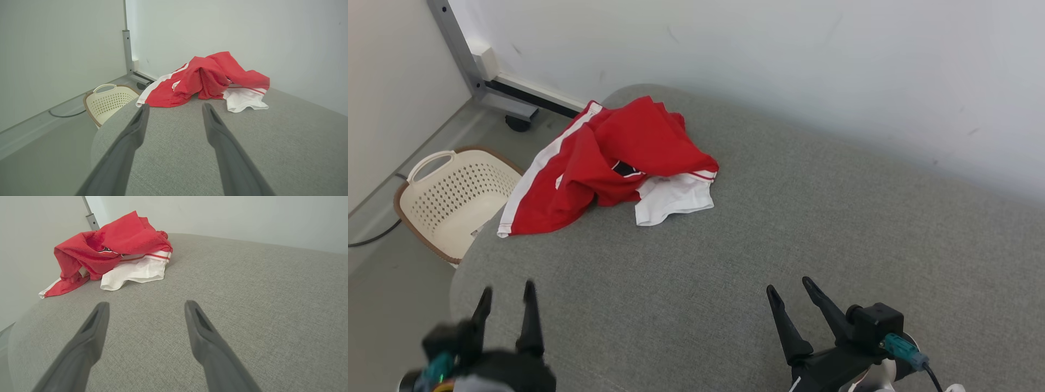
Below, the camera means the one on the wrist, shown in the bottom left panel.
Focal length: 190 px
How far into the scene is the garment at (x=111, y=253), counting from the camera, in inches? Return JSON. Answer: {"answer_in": 14.6}
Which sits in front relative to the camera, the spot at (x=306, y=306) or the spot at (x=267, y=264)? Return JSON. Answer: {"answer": "spot at (x=306, y=306)"}
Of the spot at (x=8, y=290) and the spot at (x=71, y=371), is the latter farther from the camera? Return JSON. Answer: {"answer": false}
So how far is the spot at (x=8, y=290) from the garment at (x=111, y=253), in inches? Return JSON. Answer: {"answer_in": 35.0}
